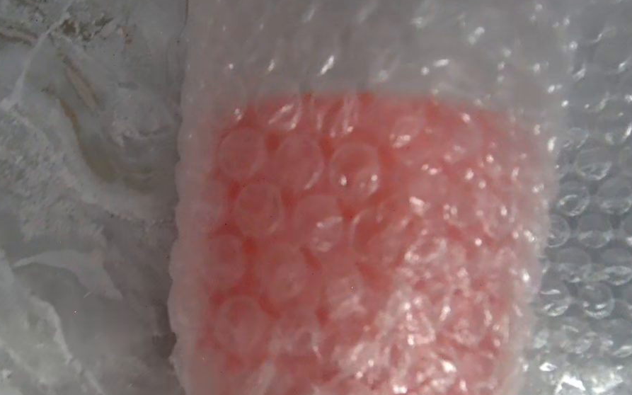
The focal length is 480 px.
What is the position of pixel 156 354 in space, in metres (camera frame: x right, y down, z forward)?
(-0.056, 0.051, 0.154)

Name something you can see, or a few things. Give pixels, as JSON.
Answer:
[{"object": "red goblet", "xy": [357, 267]}]

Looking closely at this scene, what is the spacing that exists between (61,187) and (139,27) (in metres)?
0.064

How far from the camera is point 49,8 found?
0.169 metres

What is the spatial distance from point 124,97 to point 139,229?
1.82 inches

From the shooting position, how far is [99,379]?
0.146 m

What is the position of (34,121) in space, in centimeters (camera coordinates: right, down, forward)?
(-10.0, -2.5, 15.8)

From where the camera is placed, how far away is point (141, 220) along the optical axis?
163mm

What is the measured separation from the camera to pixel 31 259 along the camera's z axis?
0.484ft

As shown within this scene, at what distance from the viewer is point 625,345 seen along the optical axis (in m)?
0.176

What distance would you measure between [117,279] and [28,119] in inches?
2.43

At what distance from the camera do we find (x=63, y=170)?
158 mm

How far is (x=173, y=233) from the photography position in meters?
0.165

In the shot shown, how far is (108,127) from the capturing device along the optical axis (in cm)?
16.6
